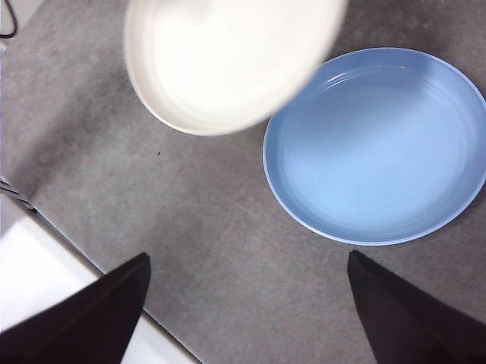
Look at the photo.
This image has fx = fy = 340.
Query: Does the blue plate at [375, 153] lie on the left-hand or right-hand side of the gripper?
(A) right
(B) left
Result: (A) right
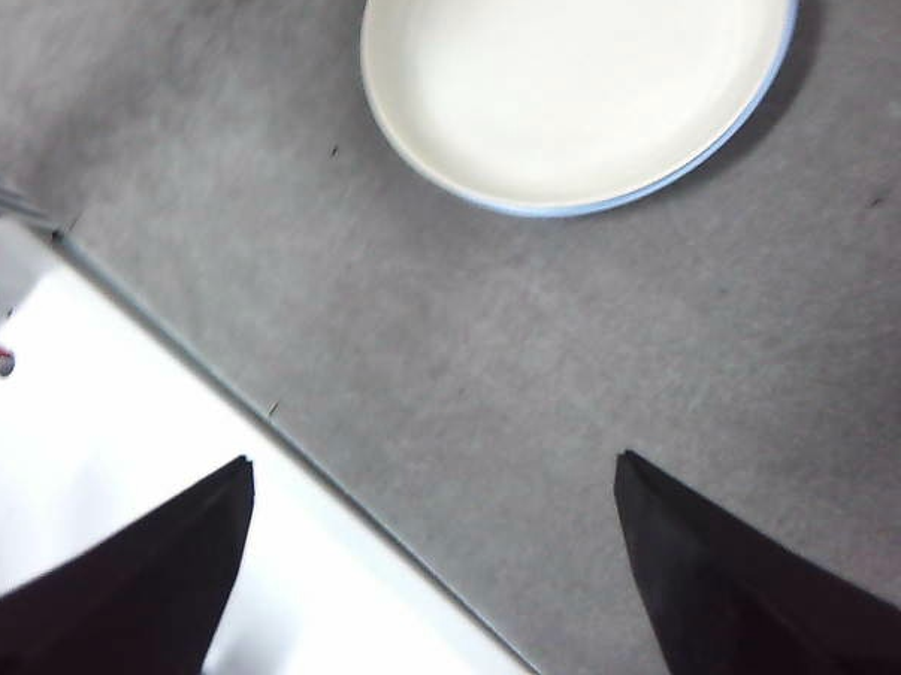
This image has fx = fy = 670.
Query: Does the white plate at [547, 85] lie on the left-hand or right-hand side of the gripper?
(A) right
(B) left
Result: (A) right
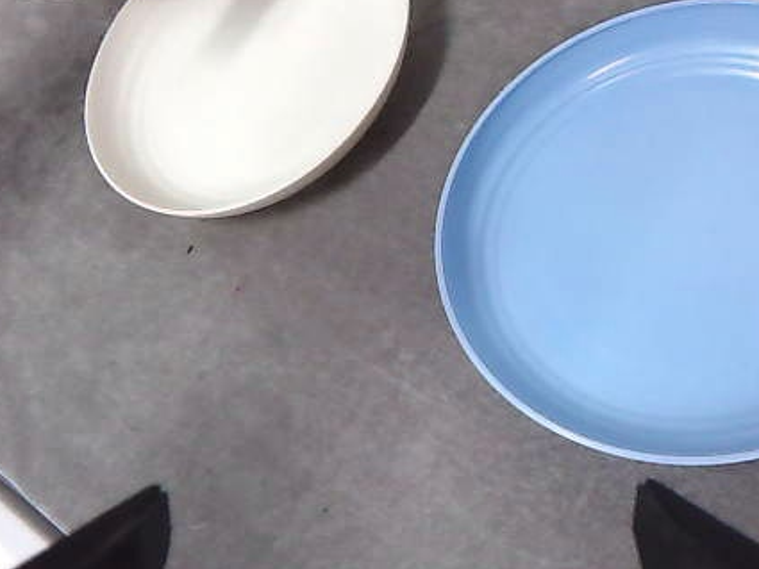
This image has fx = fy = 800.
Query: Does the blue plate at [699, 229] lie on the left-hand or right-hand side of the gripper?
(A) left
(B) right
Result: (B) right
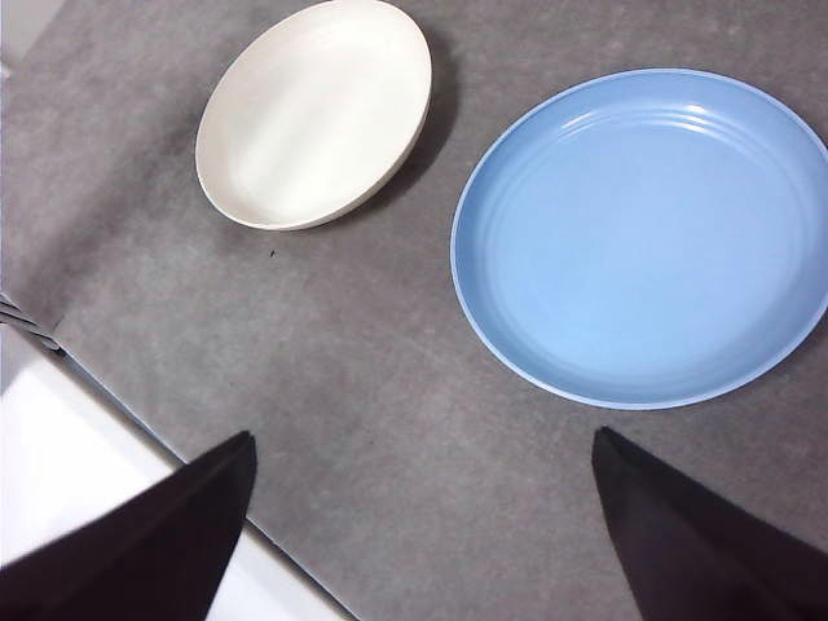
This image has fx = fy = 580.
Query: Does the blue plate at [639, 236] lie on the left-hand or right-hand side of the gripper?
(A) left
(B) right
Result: (B) right
